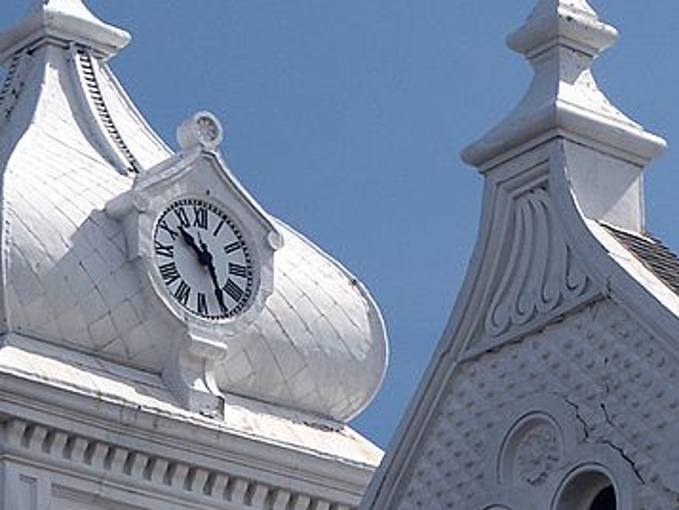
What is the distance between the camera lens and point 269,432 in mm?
59242

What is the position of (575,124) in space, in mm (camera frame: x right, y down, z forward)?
(2092, -1156, 38929)

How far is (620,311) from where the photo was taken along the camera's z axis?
37523 mm

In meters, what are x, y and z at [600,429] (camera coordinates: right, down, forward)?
(2.20, 1.47, 37.01)

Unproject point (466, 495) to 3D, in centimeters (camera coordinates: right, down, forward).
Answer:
(112, 211, 3840)

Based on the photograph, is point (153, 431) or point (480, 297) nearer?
point (480, 297)

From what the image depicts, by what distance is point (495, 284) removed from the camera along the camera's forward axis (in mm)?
39049

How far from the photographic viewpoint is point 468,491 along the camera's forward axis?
126 ft

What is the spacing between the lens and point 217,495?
59.0m

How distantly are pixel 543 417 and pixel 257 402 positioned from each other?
73.2 ft

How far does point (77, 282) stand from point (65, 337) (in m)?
0.77

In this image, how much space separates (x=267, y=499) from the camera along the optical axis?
2339 inches

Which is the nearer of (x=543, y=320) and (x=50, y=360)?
(x=543, y=320)

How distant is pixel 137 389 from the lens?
58.3 m

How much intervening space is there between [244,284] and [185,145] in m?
2.09

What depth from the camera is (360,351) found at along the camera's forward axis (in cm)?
6095

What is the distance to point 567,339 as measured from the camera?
3801 cm

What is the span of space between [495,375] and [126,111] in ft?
81.1

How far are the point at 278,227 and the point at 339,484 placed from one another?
3.75m

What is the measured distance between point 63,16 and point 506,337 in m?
25.3

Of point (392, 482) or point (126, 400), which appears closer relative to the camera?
point (392, 482)
